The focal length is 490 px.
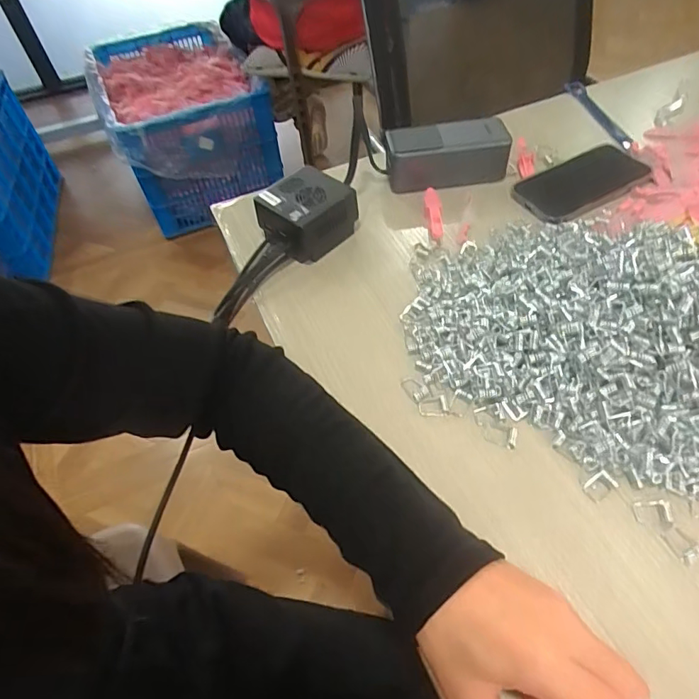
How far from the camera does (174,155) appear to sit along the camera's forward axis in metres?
1.327

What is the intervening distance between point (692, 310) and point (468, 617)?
0.845 feet

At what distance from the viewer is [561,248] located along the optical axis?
0.430 metres

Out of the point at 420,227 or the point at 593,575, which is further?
the point at 420,227

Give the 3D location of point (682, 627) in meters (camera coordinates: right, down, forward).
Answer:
(0.196, 0.163, 0.288)

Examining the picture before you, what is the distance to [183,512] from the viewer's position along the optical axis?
1.075m

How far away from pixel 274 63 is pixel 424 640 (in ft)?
4.401

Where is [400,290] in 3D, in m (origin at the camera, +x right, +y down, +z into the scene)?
(0.047, -0.055, 0.454)

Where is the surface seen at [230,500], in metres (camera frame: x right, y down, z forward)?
(-0.256, 0.324, 1.063)

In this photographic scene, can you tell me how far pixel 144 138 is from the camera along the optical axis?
1.267 meters

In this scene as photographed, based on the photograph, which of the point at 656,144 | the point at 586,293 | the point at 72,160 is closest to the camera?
the point at 586,293

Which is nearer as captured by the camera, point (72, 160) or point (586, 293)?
point (586, 293)

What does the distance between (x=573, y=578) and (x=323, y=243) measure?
342mm

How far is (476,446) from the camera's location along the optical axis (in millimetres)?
359

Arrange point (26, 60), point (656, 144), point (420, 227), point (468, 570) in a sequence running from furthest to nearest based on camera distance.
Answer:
point (26, 60) → point (656, 144) → point (420, 227) → point (468, 570)

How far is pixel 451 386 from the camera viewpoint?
38.7cm

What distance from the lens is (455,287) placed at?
0.443 meters

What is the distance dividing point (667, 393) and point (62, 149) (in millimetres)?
1935

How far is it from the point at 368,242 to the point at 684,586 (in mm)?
375

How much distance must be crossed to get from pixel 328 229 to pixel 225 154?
1073mm

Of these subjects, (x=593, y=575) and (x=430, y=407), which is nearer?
(x=593, y=575)

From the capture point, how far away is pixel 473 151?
1.645 ft

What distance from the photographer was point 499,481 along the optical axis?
1.130 ft
